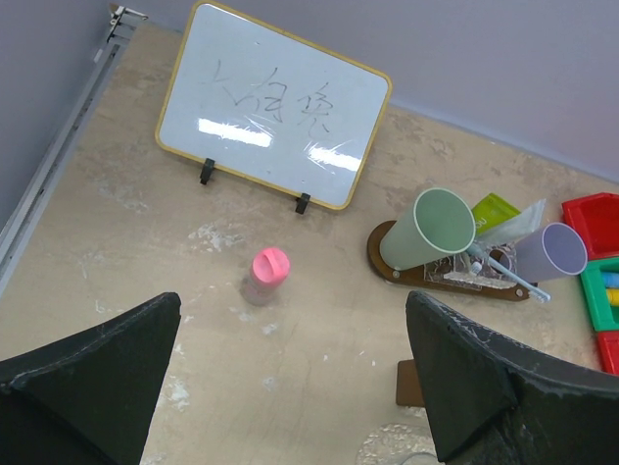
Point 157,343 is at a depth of 12.5 centimetres.
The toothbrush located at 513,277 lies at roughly 50.8 centimetres from the camera.
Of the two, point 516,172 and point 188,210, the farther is point 516,172.
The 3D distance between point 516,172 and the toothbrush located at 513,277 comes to 33.6 centimetres.
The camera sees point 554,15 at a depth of 53.8 centimetres.
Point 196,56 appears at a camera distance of 52.7 centimetres.
